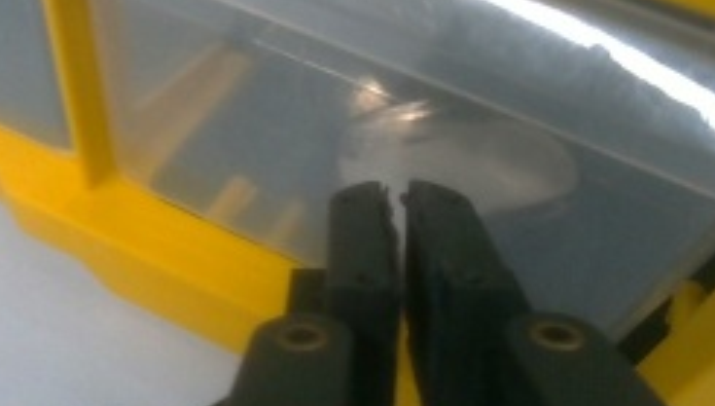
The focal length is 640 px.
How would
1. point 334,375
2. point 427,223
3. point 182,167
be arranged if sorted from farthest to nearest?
point 182,167
point 427,223
point 334,375

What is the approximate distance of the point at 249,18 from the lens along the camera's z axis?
8.8cm

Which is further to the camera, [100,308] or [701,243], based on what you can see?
[100,308]

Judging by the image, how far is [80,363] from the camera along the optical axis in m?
0.142

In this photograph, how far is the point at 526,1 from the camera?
73 millimetres

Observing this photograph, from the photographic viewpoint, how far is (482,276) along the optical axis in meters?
0.074

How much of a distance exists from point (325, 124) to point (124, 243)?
0.068 metres

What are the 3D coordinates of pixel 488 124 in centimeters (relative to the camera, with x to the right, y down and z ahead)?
(1.6, -1.0, 7.9)

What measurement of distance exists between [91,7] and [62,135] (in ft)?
0.146

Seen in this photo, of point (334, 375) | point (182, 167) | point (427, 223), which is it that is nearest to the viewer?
point (334, 375)

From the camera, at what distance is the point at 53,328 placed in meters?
0.146

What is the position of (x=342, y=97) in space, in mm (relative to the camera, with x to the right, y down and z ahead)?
(-2, -14, 86)

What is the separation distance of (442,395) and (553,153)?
32 mm

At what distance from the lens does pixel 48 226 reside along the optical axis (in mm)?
143

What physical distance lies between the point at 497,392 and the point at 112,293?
11.2cm

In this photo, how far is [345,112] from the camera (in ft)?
0.288

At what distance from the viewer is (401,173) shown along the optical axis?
91mm

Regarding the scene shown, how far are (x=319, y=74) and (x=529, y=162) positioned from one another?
0.030 meters

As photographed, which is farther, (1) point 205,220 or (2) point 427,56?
(1) point 205,220

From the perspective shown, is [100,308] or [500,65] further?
[100,308]

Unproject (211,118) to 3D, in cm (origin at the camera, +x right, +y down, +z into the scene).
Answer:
(-2.8, -1.6, 11.9)

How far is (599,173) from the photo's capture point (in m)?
0.077
